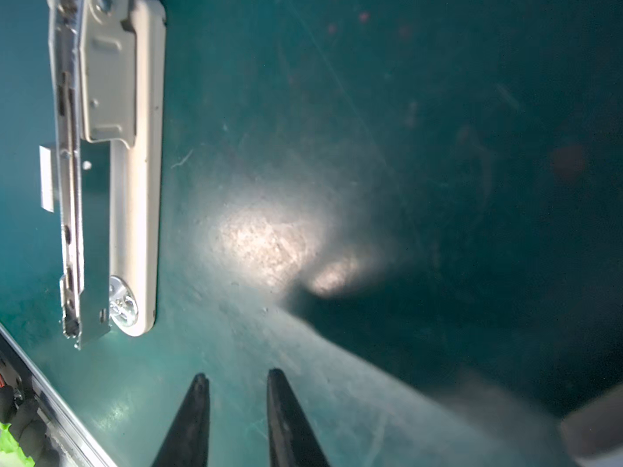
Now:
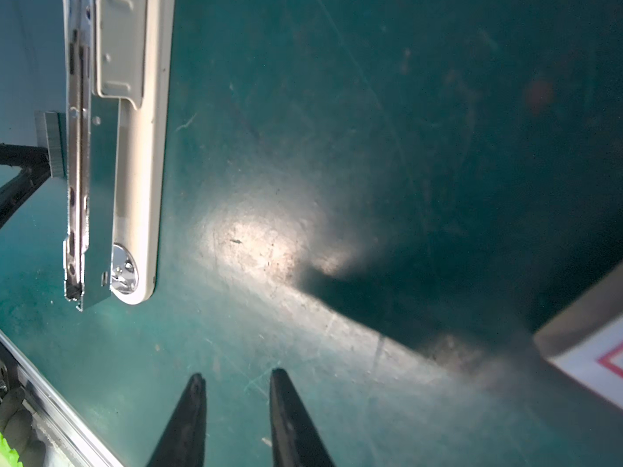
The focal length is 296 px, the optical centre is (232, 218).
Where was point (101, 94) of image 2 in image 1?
[90, 139]
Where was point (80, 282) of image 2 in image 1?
[78, 320]
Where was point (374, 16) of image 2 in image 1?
[377, 63]
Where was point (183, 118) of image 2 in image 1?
[178, 156]
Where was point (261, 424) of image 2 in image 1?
[262, 464]
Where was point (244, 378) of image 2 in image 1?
[245, 419]
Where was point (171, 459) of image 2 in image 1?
on the gripper
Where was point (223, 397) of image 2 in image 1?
[225, 434]
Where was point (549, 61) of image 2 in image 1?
[581, 124]
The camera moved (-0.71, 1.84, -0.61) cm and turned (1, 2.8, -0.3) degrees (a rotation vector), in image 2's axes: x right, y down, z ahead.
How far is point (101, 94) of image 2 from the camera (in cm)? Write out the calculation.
Match in image 1: (90, 139)
Lens distortion: small, but non-square pixels can throw off triangulation
Depth by eye ≈ 11.3 cm
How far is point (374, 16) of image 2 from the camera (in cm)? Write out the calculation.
Match in image 1: (377, 63)
Lens distortion: small, but non-square pixels can throw off triangulation
Depth by eye ≈ 8.6 cm
